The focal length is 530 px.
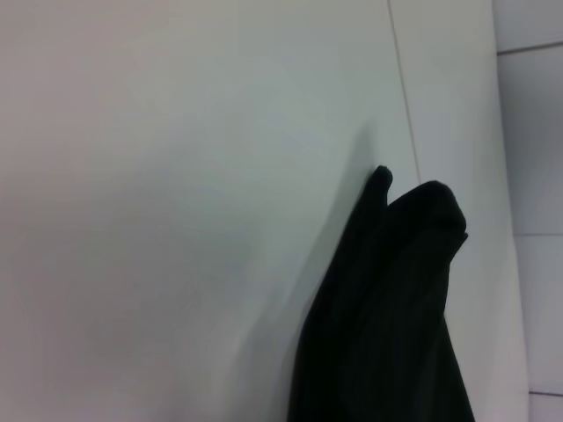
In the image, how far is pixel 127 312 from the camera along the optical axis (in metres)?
0.125

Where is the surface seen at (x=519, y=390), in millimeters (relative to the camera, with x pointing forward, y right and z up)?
(954, 430, -312)

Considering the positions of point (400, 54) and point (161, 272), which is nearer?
point (161, 272)

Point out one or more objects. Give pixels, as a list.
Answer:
- shirt [396, 309]

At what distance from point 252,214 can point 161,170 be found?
0.047 m

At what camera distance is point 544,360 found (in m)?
1.114

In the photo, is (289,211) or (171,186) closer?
(171,186)

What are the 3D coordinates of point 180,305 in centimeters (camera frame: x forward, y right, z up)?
(14.2, -2.5, -2.4)

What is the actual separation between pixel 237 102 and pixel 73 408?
0.102m

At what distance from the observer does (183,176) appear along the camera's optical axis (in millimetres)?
146

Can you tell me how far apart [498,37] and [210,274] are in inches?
33.34

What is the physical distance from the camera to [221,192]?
16.2 centimetres

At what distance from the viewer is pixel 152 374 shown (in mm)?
132

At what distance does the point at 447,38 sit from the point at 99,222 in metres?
0.457

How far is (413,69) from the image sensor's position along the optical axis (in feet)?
1.253

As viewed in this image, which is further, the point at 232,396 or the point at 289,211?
the point at 289,211

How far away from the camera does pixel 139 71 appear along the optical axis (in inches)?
5.20

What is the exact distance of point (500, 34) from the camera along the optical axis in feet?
2.796
